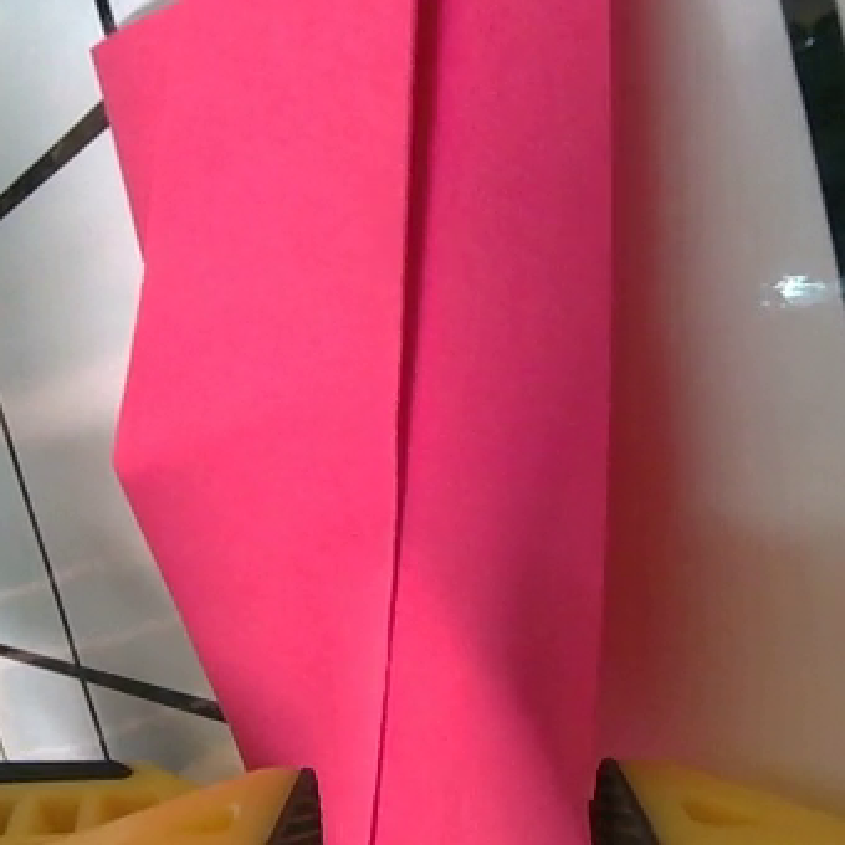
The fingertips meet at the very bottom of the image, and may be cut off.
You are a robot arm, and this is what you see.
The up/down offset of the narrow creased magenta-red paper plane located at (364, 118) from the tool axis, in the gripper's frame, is 5.9 centimetres up.
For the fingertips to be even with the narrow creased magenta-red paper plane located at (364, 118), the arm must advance 3.4 centimetres.
